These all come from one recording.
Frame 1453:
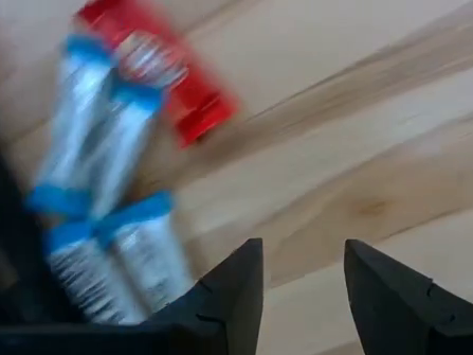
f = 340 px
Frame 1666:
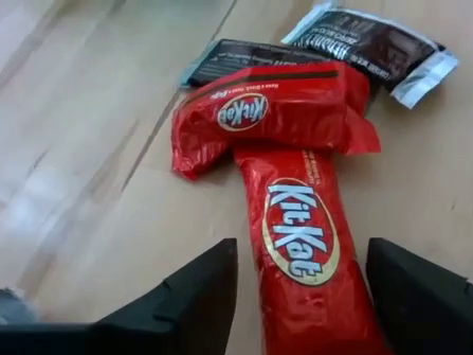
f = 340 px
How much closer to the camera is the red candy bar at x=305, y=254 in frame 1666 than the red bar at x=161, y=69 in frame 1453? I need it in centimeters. 7.5 cm
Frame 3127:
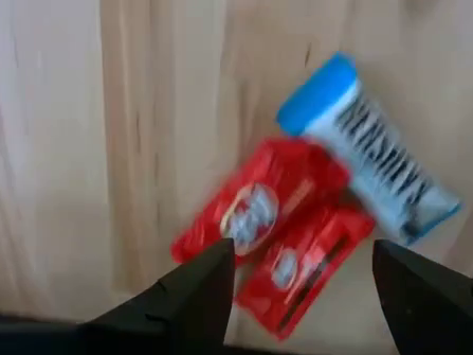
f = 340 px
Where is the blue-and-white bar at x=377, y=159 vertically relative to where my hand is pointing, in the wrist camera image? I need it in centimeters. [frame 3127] 2.2 cm up
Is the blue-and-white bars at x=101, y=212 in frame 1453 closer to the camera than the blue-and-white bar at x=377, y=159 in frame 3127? No
